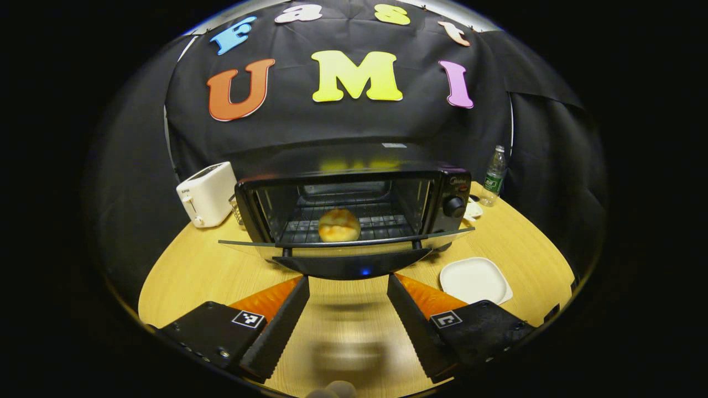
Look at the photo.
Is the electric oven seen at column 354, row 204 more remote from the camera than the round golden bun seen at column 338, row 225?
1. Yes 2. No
1.
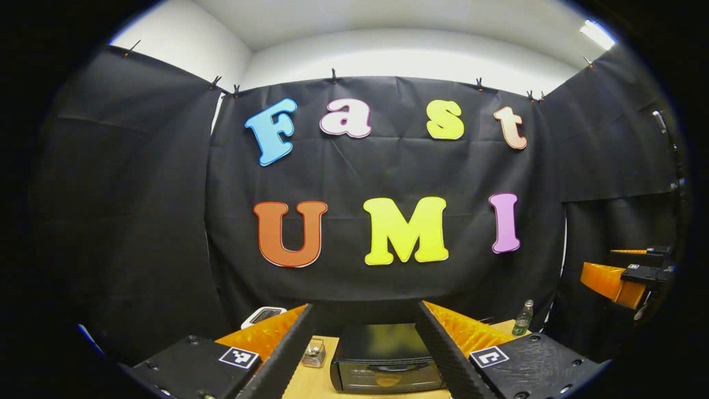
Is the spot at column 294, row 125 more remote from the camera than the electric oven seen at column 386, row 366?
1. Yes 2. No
1.
